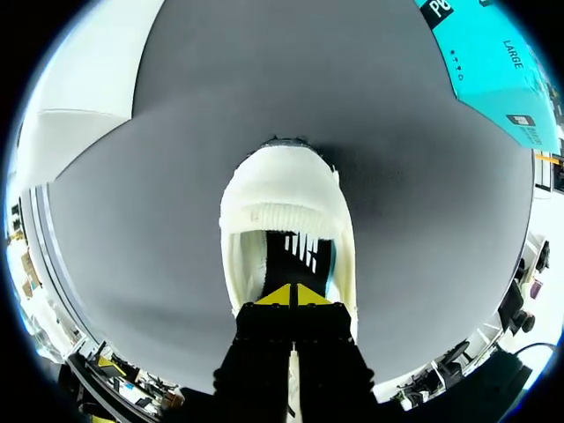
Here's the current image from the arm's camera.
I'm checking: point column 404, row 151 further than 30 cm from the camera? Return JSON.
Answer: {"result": false}
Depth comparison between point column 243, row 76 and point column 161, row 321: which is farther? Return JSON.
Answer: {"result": "point column 161, row 321"}
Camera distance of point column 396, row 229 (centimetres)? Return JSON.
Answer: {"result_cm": 18.3}
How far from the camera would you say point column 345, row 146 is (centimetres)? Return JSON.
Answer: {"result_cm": 15.7}
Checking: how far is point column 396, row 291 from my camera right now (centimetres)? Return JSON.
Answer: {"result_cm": 21.0}
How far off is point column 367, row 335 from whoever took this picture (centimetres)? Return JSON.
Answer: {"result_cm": 23.5}
